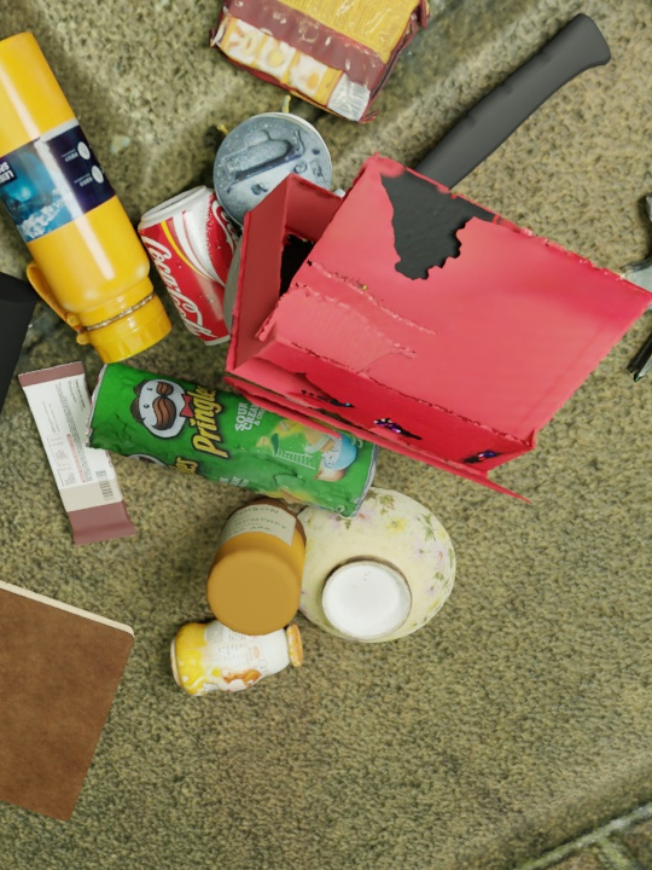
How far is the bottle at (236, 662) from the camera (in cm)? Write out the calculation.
Edges: (171, 661), (302, 648)
True span ≈ 11.2 cm
Apparent span = √((302 - 171)² + (661 - 648)²) = 132 px
Focal length ≈ 1110 px
Depth = focal length × true span / apparent span = 1110 × 11.2 / 132 = 94.2 cm
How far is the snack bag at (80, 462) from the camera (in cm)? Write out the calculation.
Edges: (49, 367), (104, 540)
True span ≈ 14.9 cm
Apparent span = √((104 - 49)² + (540 - 367)²) = 182 px
Depth = focal length × true span / apparent span = 1110 × 14.9 / 182 = 90.9 cm
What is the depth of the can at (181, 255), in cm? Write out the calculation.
Edges: (158, 204), (227, 339)
True span ≈ 11.1 cm
Apparent span = √((227 - 158)² + (339 - 204)²) = 152 px
Depth = focal length × true span / apparent span = 1110 × 11.1 / 152 = 81.1 cm
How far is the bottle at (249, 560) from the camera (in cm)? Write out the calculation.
Edges: (255, 501), (255, 635)
True span ≈ 10.2 cm
Apparent span = 635 - 501 = 134 px
Depth = focal length × true span / apparent span = 1110 × 10.2 / 134 = 84.5 cm
